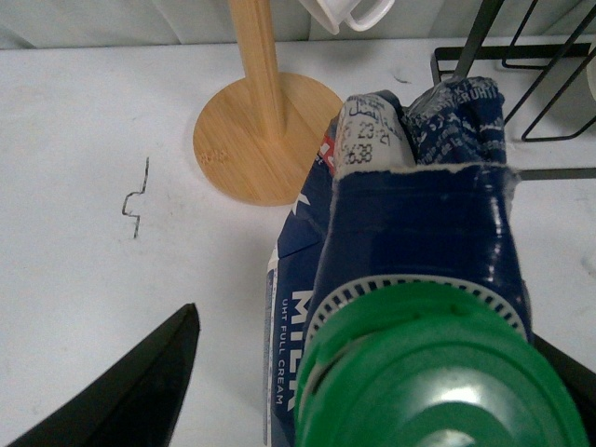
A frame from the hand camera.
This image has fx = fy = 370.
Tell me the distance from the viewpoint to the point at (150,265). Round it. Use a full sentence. In this image, the depth of the point at (150,265) is roughly 0.27 metres.
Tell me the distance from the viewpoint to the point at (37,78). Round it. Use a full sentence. In this image, the depth of the point at (37,78) is roughly 0.35 metres.
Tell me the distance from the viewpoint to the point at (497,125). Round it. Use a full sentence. In this image, the depth of the point at (497,125) is roughly 0.06 metres.
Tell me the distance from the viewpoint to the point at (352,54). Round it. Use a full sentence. In this image, the depth of the point at (352,54) is roughly 0.34 metres.
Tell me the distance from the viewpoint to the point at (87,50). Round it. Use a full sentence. In this image, the depth of the point at (87,50) is roughly 0.36 metres.
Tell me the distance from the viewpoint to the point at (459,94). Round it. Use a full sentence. In this image, the depth of the point at (459,94) is roughly 0.07 metres.
